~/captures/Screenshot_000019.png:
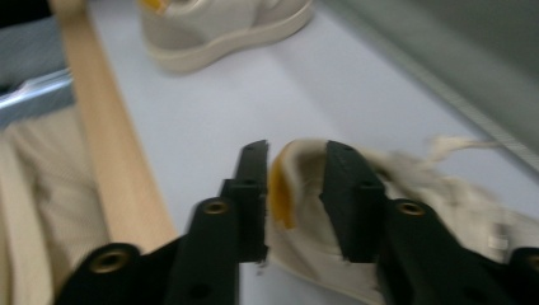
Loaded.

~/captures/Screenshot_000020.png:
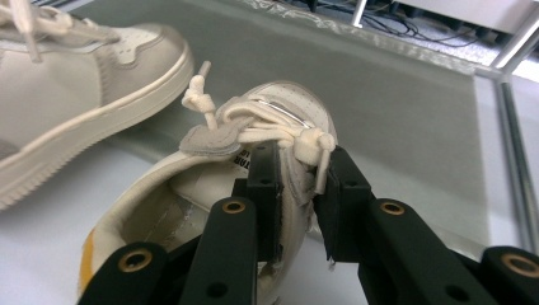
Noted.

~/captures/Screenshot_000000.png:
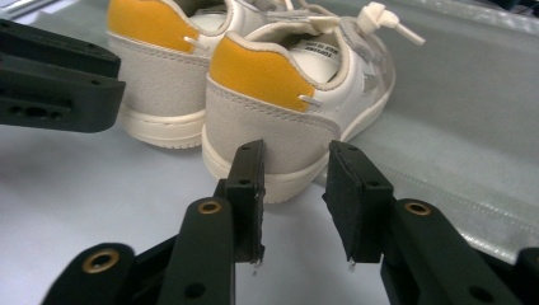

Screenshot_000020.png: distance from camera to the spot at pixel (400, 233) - 2.4 inches.
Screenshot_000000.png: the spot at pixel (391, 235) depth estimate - 2.8 inches.
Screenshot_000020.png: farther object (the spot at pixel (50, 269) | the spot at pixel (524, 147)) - The spot at pixel (524, 147).
